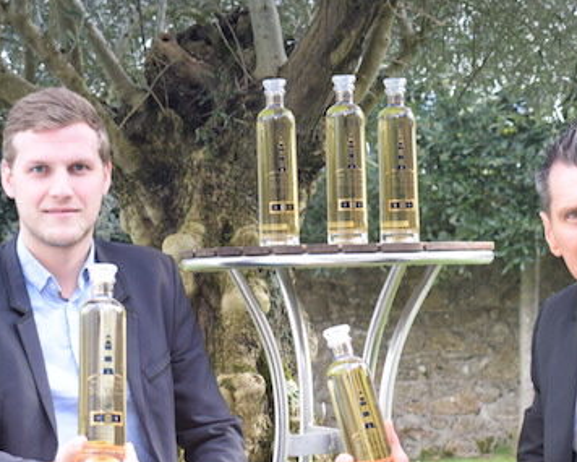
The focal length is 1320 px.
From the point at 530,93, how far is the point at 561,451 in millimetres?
4146

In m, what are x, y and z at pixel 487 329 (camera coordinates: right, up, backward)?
(1.80, -0.89, -11.84)

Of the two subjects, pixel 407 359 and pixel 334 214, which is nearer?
pixel 334 214

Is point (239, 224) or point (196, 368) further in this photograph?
point (239, 224)

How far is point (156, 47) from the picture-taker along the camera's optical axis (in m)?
5.94

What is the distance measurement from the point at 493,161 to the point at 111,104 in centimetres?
543

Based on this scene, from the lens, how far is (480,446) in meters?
11.8

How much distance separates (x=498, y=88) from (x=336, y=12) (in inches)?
90.6

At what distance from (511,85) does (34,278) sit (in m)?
4.05

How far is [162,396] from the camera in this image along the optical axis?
321cm

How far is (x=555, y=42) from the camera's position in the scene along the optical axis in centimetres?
628

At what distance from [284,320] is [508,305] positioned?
5.75 m

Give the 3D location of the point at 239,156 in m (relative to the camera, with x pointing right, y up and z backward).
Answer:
(-0.22, 0.33, -5.90)

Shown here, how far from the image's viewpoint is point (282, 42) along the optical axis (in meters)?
5.72

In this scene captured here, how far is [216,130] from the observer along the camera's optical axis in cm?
584

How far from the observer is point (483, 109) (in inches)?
435

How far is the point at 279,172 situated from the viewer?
3.78 meters

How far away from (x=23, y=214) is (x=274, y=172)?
2.83 feet

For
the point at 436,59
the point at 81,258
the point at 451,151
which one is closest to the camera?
the point at 81,258

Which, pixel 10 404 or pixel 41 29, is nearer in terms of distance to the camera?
pixel 10 404

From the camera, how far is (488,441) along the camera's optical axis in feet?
38.5

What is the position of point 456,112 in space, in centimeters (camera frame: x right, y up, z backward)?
(134, 94, -1054)

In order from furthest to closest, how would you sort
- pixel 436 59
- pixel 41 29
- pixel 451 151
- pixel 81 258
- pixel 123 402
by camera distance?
pixel 451 151
pixel 436 59
pixel 41 29
pixel 81 258
pixel 123 402
